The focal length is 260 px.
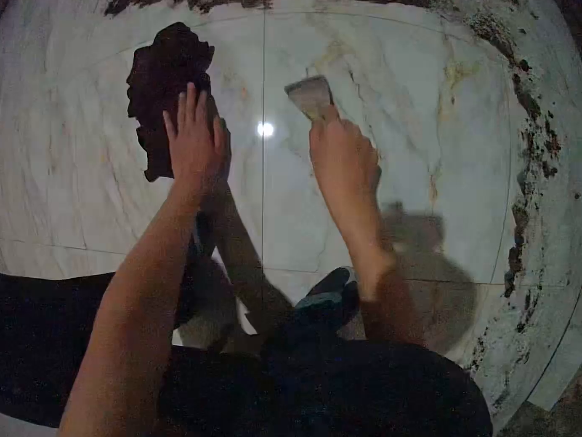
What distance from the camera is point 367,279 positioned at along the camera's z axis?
0.913 feet

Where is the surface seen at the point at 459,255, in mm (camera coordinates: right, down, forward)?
(332, 60, 424)

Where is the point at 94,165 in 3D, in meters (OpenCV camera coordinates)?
(-0.451, -0.141, 0.468)

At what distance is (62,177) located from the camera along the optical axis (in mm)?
477

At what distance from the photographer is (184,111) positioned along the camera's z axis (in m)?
0.382

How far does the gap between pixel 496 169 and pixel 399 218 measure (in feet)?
0.825

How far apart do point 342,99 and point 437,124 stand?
0.584 ft

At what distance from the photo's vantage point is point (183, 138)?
1.250 feet

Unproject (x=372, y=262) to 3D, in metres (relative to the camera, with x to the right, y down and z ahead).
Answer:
(0.092, 0.047, 0.278)

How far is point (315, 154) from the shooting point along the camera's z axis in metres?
0.321

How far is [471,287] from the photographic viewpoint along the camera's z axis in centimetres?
43.5

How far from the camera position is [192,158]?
1.221ft

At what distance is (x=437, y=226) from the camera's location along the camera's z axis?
0.422 m

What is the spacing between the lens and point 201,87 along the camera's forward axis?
15.26 inches
